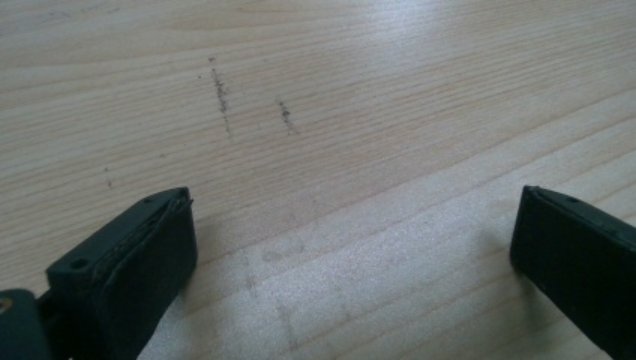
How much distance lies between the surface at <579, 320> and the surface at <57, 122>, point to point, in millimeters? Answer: approx 171 millimeters
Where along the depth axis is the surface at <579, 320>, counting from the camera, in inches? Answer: That's 2.7 inches.
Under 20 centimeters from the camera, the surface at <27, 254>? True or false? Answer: true
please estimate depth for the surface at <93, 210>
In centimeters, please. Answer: About 10.6 centimeters.
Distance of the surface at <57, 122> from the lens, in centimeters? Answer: I'd estimate 12.3 centimeters.
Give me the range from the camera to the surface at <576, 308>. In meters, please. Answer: About 0.068 meters.
